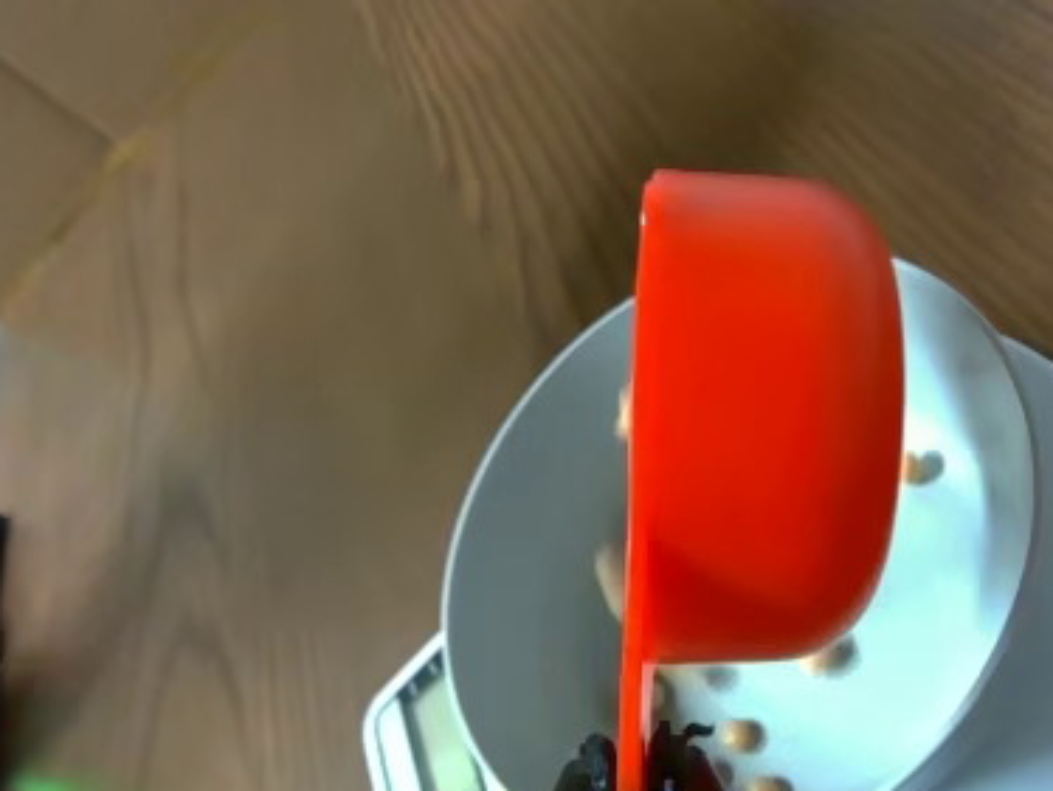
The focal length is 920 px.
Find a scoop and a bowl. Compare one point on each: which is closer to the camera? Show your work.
Scoop: pixel (767, 347), depth: about 9.7 cm
Bowl: pixel (854, 733), depth: about 16.9 cm
Compare the depths: 9.7 < 16.9
Closer: scoop
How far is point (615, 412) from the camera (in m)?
0.213
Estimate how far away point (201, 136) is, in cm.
71.5
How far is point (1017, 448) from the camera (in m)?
0.137
